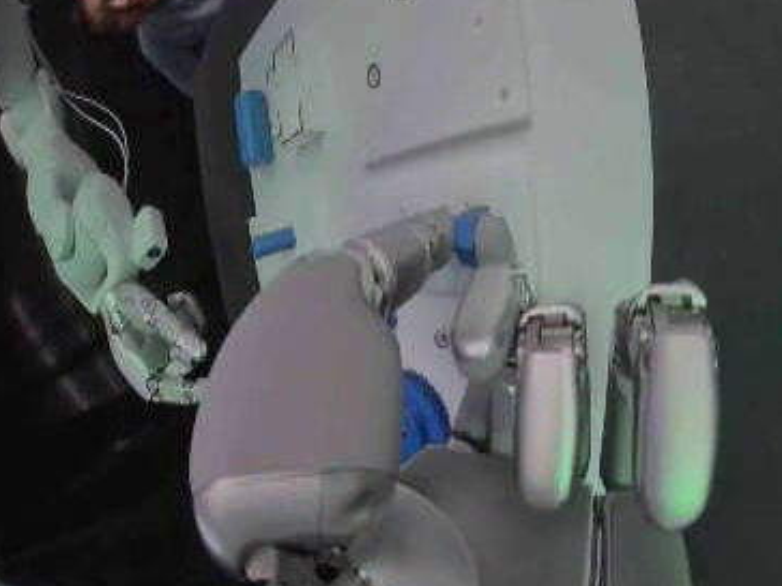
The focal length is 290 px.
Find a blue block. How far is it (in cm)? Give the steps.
Position in the image: (250, 108)
Edges: (249, 90), (257, 165)
Apparent size = √((257 - 249)² + (165 - 90)²) = 75 px
True size ≈ 6.0 cm
Depth = focal length · true size / apparent size = 290 · 6.0 / 75 = 23.2 cm
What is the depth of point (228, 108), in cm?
29.7
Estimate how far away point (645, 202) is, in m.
0.099
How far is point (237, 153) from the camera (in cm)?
29.5
